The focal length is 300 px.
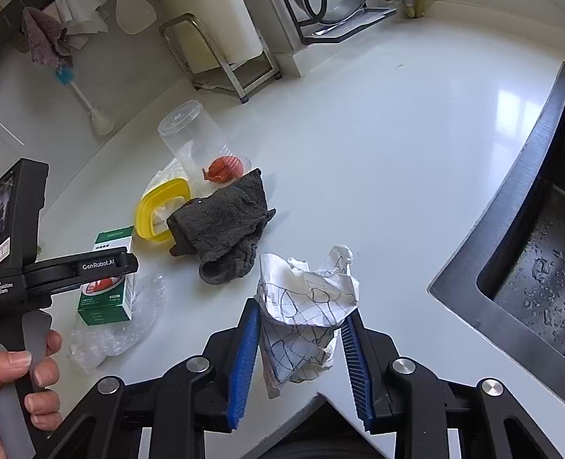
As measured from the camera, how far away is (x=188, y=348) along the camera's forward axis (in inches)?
8.66

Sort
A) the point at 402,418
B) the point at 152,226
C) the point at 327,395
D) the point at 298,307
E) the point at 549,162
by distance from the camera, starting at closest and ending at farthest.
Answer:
1. the point at 402,418
2. the point at 298,307
3. the point at 327,395
4. the point at 549,162
5. the point at 152,226

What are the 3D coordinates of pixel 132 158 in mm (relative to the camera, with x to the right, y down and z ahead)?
(-278, -132, 490)

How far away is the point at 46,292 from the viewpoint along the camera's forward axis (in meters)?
0.146

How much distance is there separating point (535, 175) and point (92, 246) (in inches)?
21.28

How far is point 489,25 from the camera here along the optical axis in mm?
339

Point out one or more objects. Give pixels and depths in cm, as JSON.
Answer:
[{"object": "crumpled line-printed white paper wad", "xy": [306, 303], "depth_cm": 10.8}]

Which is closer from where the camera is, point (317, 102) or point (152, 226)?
point (152, 226)

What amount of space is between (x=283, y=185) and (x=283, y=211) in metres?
0.031

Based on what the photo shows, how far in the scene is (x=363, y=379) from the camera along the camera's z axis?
7.3cm

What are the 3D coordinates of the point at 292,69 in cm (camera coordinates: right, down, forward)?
(1.2, -24.6, 40.9)

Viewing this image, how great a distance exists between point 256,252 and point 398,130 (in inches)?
7.13

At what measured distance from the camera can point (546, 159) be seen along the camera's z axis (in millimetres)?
186

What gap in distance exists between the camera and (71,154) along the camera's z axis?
484 mm

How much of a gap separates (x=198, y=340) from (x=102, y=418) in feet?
0.577

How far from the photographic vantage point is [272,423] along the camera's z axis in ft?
0.536

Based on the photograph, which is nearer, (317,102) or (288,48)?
(317,102)

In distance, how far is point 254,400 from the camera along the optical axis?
17.7 cm
